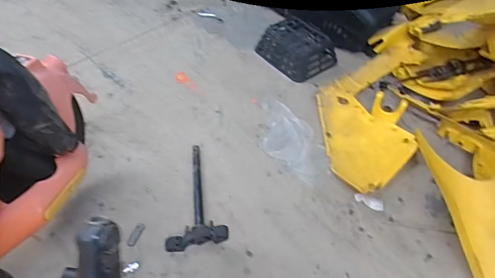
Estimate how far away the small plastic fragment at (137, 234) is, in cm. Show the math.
Edges: (142, 223), (128, 246)
True size ≈ 7.4 cm
Apparent size = √((142 - 128)² + (246 - 223)²) = 27 px
Focal length ≈ 370 px
Depth = focal length · true size / apparent size = 370 · 7.4 / 27 = 101.4 cm
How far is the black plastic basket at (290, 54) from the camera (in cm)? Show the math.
Edges: (269, 25), (327, 69)
True size ≈ 32.1 cm
Apparent size = √((327 - 269)² + (69 - 25)²) = 73 px
Depth = focal length · true size / apparent size = 370 · 32.1 / 73 = 162.7 cm
